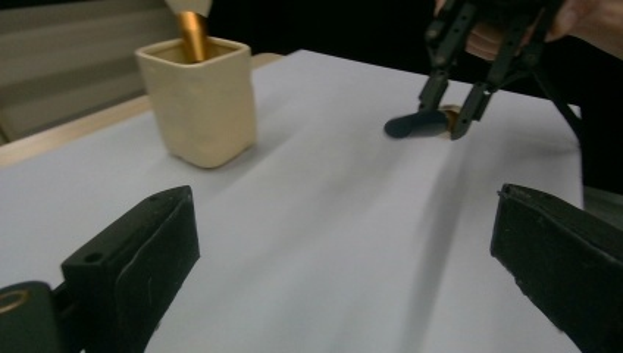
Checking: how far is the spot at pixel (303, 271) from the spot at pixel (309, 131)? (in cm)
20.7 centimeters

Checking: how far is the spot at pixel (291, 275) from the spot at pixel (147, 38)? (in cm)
166.9 centimeters

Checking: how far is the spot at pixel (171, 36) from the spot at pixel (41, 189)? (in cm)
158.8 centimeters

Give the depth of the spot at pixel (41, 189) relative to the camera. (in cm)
It's 29.8 centimeters away.

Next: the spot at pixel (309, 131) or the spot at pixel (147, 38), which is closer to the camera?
The spot at pixel (309, 131), I think.

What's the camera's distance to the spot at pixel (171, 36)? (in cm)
162.6 centimeters.

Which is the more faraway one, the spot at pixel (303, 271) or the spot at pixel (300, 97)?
The spot at pixel (300, 97) sits farther back.

